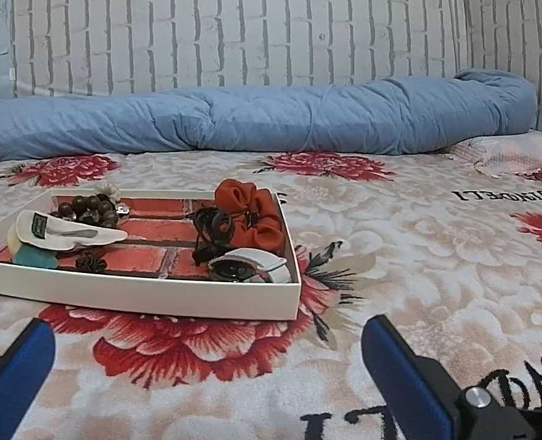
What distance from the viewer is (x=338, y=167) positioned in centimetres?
77.5

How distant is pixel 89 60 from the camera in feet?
3.756

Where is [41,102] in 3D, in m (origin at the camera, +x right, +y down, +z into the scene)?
(-0.647, -0.341, 0.884)

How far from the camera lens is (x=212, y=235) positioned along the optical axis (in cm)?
36.9

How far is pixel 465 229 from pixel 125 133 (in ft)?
2.504

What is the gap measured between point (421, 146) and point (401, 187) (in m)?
0.343

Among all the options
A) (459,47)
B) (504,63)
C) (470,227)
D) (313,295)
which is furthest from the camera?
(459,47)

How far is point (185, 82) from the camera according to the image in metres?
1.227

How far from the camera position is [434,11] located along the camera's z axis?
1.223 meters

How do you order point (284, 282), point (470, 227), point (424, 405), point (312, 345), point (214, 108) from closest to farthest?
point (424, 405) < point (312, 345) < point (284, 282) < point (470, 227) < point (214, 108)

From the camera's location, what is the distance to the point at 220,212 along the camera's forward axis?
14.78 inches

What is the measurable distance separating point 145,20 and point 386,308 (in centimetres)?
124.4

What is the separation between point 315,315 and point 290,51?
1145mm

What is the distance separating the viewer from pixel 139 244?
1.314 ft

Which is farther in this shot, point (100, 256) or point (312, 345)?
point (100, 256)

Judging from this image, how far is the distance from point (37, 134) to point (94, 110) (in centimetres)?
16.6

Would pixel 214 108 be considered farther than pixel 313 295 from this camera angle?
Yes

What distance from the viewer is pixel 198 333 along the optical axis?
275mm

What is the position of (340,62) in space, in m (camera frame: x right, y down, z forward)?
(0.271, -0.567, 1.267)

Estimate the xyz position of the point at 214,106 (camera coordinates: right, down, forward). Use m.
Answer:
(-0.136, -0.283, 0.896)

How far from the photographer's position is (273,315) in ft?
0.949

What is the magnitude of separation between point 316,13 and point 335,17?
72 millimetres

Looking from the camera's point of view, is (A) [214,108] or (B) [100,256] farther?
(A) [214,108]
